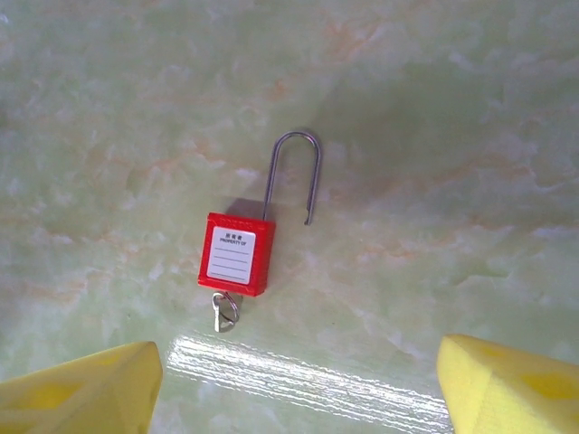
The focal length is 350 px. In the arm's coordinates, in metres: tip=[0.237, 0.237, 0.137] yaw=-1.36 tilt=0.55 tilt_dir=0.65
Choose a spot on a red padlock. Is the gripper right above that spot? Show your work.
Red padlock: pixel (237, 254)
Where the gripper would land: (349, 289)
Offset right in the picture ≈ -0.063 m
Offset up in the picture ≈ 0.023 m
Picture right, in the arm's axes = (cos(yaw), sin(yaw)) = (cos(-1.36), sin(-1.36)) = (0.209, -0.978)
Picture up, in the arm's axes = (-sin(yaw), cos(yaw)) = (0.978, 0.209)
Move = offset right * picture right + offset up * picture up = -0.063 * (0.209, -0.978) + 0.023 * (0.978, 0.209) = (0.009, 0.066) m
New position = tip + move = (0.237, 0.237) + (0.009, 0.066) = (0.246, 0.303) m
Length of the move = sqrt(0.009^2 + 0.066^2) = 0.067 m
Lined up (within 0.02 m)? 0.067 >= 0.02, so no
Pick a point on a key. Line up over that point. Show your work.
Key: pixel (218, 316)
Where the gripper would land: (349, 289)
Offset right in the picture ≈ -0.086 m
Offset up in the picture ≈ -0.018 m
Picture right, in the arm's axes = (cos(yaw), sin(yaw)) = (cos(-1.36), sin(-1.36)) = (0.209, -0.978)
Picture up, in the arm's axes = (-sin(yaw), cos(yaw)) = (0.978, 0.209)
Move = offset right * picture right + offset up * picture up = -0.086 * (0.209, -0.978) + (-0.018) * (0.978, 0.209) = (-0.036, 0.080) m
New position = tip + move = (0.237, 0.237) + (-0.036, 0.080) = (0.201, 0.317) m
Length of the move = sqrt((-0.036)^2 + 0.080^2) = 0.088 m
Lined up already (within 0.02 m)? 0.088 >= 0.02, so no
